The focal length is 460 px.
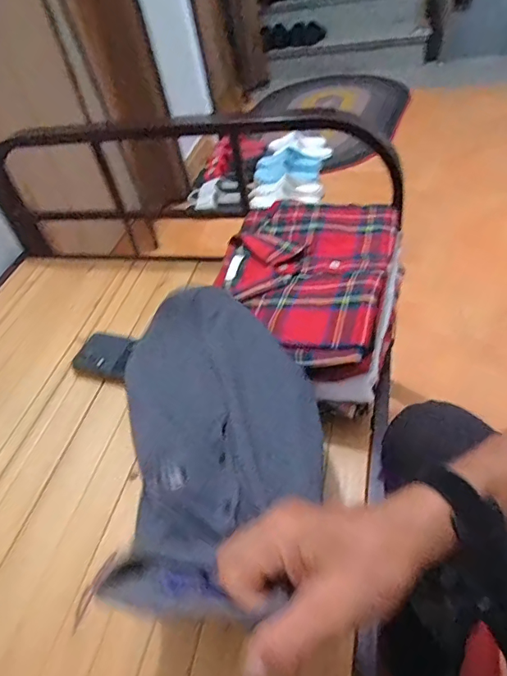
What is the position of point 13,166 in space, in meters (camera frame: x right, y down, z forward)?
(-0.561, -0.400, 1.076)

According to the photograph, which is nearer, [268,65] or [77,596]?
[77,596]

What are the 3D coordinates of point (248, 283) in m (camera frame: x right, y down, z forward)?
(-0.007, -0.076, 0.644)

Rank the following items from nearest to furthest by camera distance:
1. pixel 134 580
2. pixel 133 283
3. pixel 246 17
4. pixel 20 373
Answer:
pixel 134 580 → pixel 20 373 → pixel 133 283 → pixel 246 17

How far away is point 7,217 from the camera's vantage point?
0.952m

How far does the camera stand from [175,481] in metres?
0.472

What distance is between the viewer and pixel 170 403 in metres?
0.529

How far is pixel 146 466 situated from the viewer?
0.512 meters

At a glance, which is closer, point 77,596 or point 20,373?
point 77,596

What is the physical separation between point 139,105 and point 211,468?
1338 mm

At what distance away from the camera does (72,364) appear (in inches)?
28.55

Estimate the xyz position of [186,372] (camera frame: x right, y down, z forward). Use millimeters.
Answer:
(-77, 39, 533)

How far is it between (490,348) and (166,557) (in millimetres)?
947

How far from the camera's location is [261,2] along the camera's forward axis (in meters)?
2.317

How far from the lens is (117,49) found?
4.400 feet

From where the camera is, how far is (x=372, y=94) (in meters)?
2.364

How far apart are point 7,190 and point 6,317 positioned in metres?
0.287

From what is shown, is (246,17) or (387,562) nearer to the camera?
(387,562)

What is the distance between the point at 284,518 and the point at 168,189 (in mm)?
1482

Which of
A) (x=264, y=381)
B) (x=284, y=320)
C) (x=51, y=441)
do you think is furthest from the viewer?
(x=51, y=441)

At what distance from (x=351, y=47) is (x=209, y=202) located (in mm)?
1444

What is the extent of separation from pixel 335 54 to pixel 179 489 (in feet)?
8.701

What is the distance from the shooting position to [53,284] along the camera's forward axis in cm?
88.1
